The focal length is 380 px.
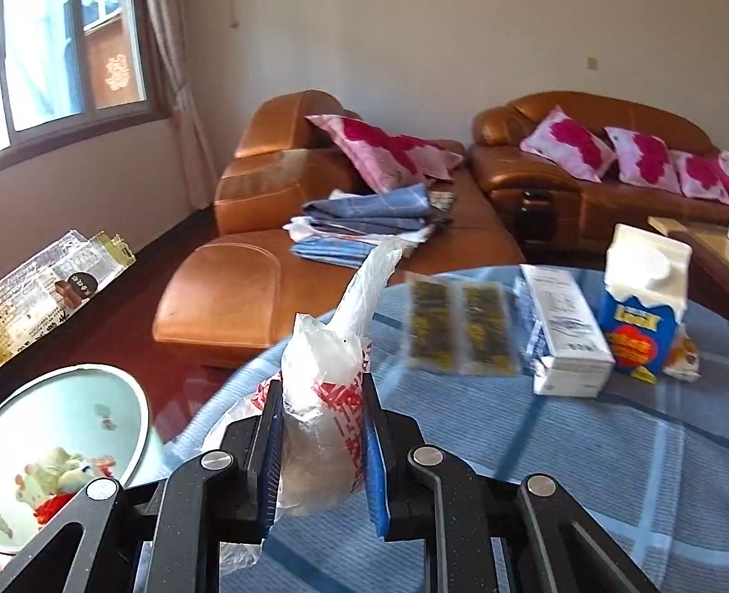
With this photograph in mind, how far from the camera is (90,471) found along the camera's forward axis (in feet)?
0.812

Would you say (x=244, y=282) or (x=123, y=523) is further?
(x=244, y=282)

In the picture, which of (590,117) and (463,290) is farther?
(590,117)

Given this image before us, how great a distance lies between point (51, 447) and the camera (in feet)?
0.951

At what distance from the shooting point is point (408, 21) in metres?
2.049

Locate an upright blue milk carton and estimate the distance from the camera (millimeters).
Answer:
(640,308), 238 millimeters

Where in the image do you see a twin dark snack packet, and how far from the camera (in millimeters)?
(462, 327), 325 millimeters

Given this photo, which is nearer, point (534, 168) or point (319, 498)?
point (319, 498)

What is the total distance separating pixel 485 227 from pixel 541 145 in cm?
112.3

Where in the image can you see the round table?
(628,505)

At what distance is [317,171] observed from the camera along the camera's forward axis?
1.288m

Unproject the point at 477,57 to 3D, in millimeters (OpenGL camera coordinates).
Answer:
(815, 1591, -2115)

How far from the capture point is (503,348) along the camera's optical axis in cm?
30.3

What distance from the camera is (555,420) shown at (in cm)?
23.6

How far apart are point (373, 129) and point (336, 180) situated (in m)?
0.357

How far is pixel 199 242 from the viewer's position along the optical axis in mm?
2306

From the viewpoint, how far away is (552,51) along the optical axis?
1993 mm

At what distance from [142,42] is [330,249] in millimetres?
2244

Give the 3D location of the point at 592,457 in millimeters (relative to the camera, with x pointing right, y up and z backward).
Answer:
(156, -106, -204)

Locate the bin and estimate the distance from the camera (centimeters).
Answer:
(100,400), 32.1 centimeters

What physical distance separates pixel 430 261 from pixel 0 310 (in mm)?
885
